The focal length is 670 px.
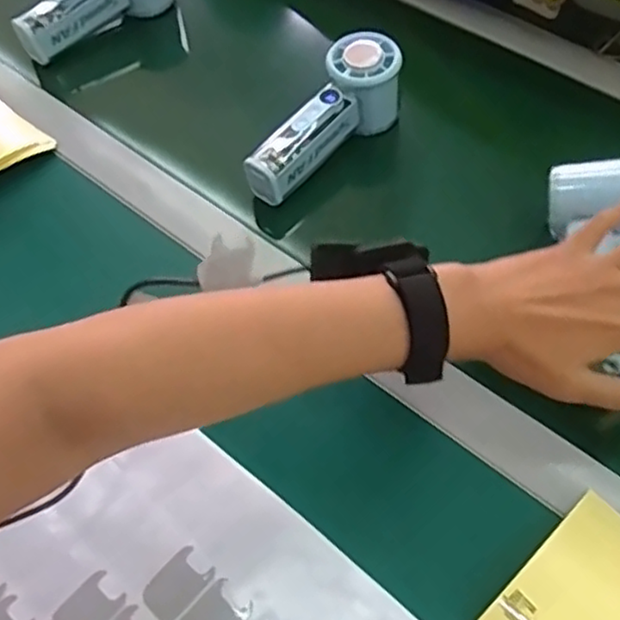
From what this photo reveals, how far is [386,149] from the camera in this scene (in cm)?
57.1

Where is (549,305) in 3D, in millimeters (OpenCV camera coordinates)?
(131, -3, 359)

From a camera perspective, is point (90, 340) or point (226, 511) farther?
point (226, 511)

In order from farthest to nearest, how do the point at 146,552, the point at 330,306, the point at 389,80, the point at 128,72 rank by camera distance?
1. the point at 128,72
2. the point at 389,80
3. the point at 146,552
4. the point at 330,306

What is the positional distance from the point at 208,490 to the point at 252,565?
0.160 ft

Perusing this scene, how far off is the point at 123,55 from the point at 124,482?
450mm

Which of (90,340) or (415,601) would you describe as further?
(415,601)

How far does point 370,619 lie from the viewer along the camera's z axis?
1.095 feet

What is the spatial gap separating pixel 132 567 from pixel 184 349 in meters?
0.134

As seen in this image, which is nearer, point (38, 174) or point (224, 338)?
point (224, 338)

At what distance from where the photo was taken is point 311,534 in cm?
35.5

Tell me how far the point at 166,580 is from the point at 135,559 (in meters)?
0.022

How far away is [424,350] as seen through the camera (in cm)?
34.8

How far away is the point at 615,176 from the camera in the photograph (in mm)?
433

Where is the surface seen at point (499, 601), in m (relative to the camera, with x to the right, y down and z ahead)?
(0.096, 0.148, 0.337)

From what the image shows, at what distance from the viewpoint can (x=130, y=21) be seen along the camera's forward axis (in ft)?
2.146

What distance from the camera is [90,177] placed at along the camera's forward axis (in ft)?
1.800

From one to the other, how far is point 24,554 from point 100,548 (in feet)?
0.132

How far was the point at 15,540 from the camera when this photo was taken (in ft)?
1.223

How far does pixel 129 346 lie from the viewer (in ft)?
0.963

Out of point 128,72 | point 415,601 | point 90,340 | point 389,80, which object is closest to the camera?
point 90,340

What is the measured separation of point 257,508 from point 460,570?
0.165 metres

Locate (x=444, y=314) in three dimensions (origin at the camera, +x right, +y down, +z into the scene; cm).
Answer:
(7.1, 0.3, 35.0)
